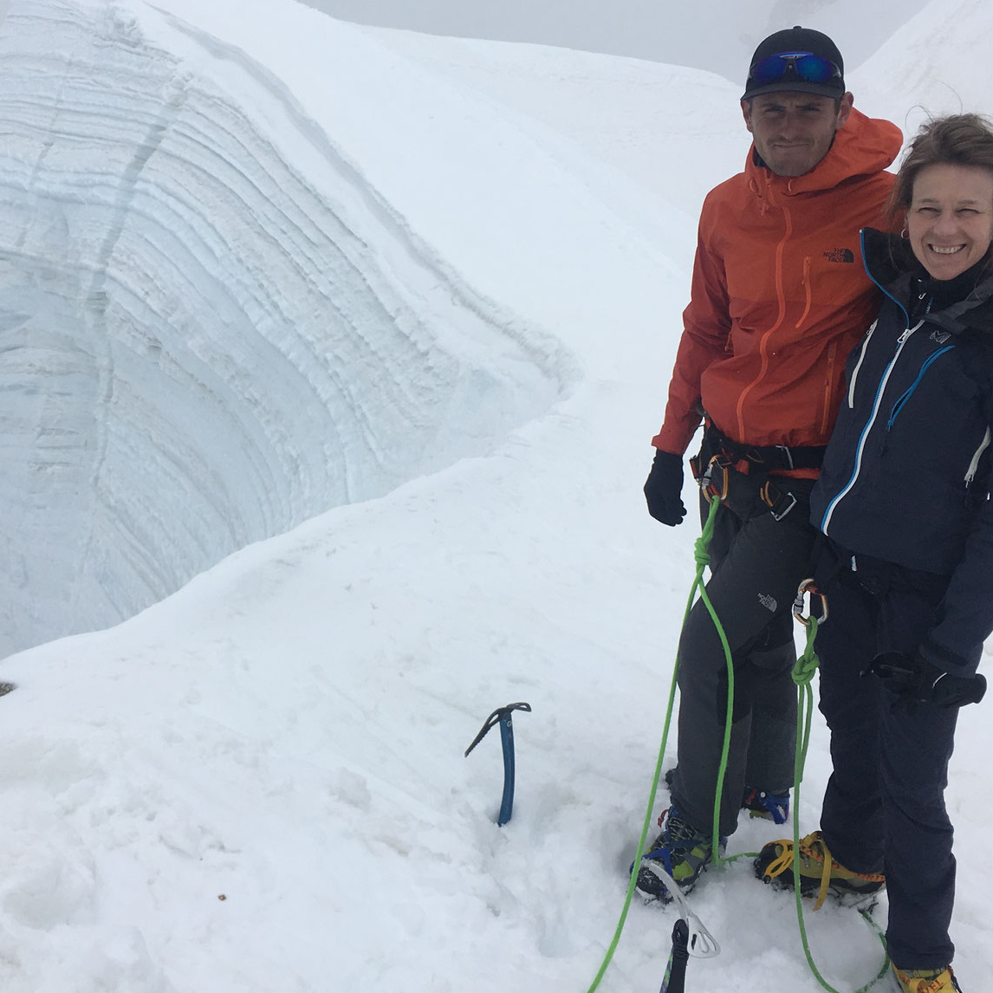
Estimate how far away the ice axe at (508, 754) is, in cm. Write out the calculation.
Endpoints: (523, 701), (500, 825)
Real size ≈ 35.8 cm
Size in the image = sqrt((523 - 500)^2 + (825 - 701)^2) = 126 px
Focal length ≈ 960 px
Depth = focal length * real size / size in the image = 960 * 35.8 / 126 = 272.8 cm
